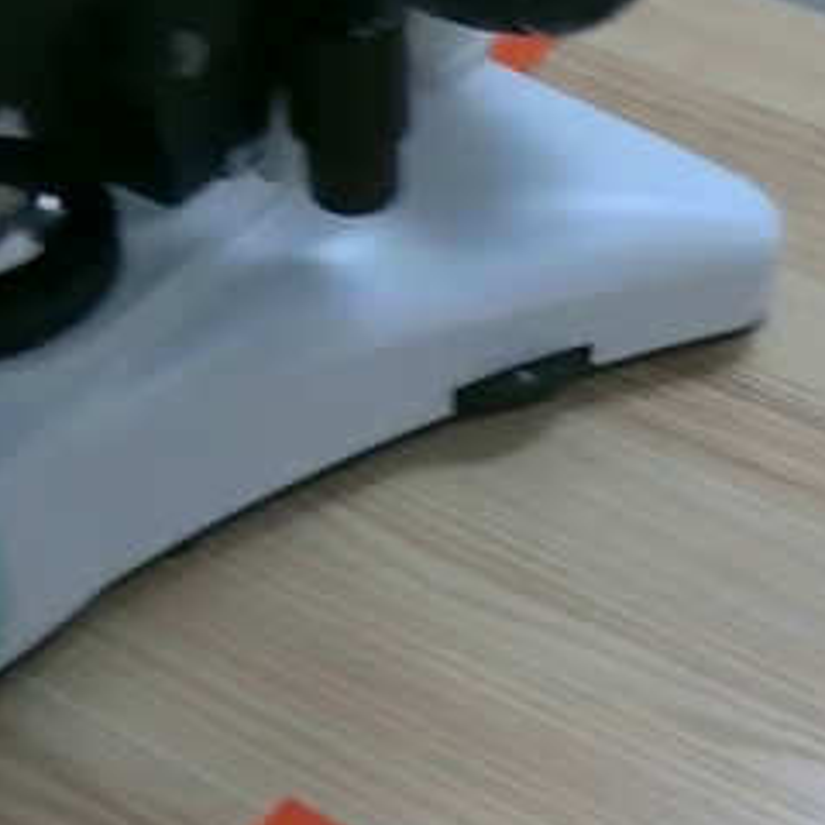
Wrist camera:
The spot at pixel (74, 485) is 0.053 metres above the table.
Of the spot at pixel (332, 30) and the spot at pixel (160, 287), the spot at pixel (160, 287) is lower.
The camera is 0.278 metres above the table.
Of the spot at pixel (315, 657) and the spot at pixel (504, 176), the spot at pixel (315, 657) is lower.
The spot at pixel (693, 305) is 0.024 metres above the table.
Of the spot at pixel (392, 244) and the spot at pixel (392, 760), the spot at pixel (392, 760) is lower.
